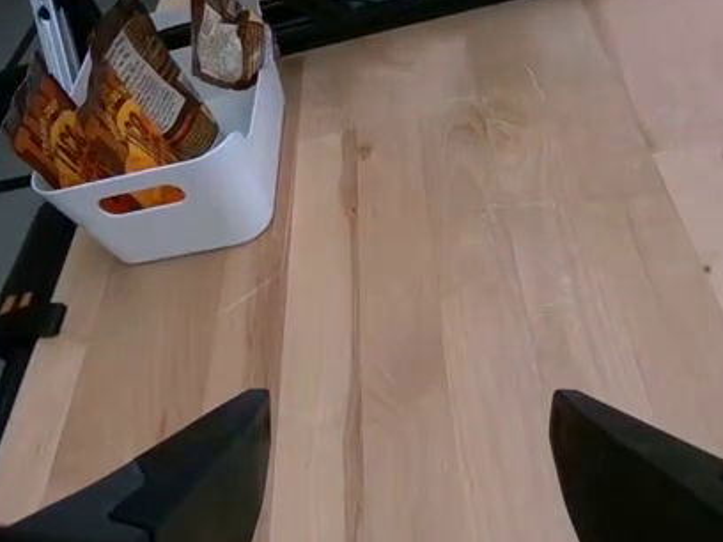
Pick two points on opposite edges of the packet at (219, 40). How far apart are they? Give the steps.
Physical span ≈ 5.0 cm
Endpoints: (192, 40), (266, 40)
Span in the image = 266 - 192 = 74 px
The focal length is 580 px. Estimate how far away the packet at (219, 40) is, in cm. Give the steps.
Depth = focal length * physical span / span in the image = 580 * 5.0 / 74 = 39.2 cm
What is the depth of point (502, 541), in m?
0.253
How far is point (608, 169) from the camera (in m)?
0.354
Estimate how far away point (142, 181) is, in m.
0.340
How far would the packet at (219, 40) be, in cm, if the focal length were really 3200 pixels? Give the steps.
Depth = focal length * physical span / span in the image = 3200 * 5.0 / 74 = 216.2 cm
